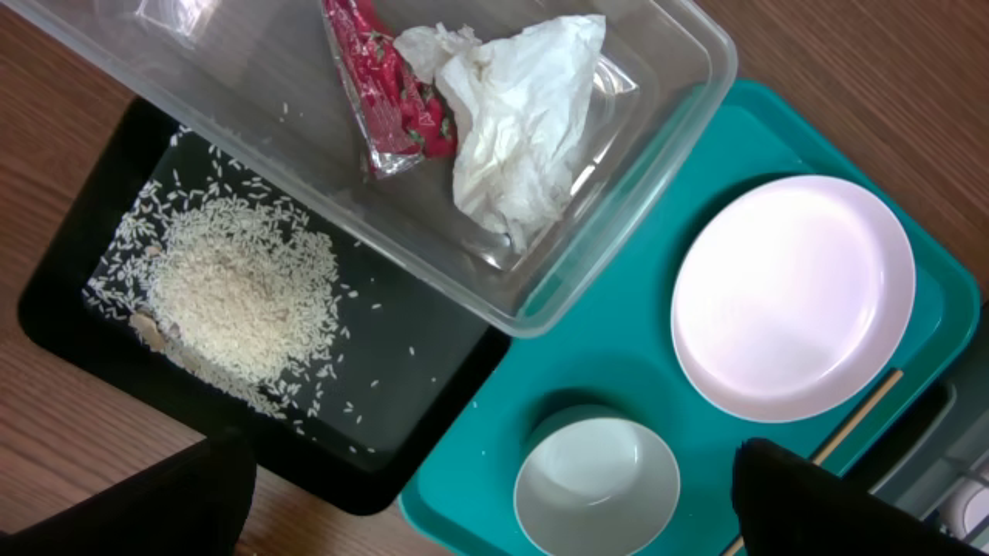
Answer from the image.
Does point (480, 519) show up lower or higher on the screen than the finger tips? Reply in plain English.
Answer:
Point (480, 519) is lower in the photo.
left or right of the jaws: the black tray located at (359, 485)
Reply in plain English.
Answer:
For the black tray located at (359, 485), it's left.
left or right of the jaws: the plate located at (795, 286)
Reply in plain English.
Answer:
For the plate located at (795, 286), it's right.
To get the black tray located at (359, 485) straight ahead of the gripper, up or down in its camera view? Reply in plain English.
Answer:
Down, toward the black tray located at (359, 485).
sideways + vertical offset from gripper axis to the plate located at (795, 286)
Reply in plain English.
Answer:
You'd move 0.229 metres right and 0.101 metres down.
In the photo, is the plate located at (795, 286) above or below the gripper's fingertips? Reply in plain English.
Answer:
The plate located at (795, 286) appears above the gripper's fingertips in the photo.
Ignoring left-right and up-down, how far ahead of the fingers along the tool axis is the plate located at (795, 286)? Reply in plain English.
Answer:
About 0.271 metres.
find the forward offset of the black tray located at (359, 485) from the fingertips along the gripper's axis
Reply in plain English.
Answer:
Roughly 0.205 metres.
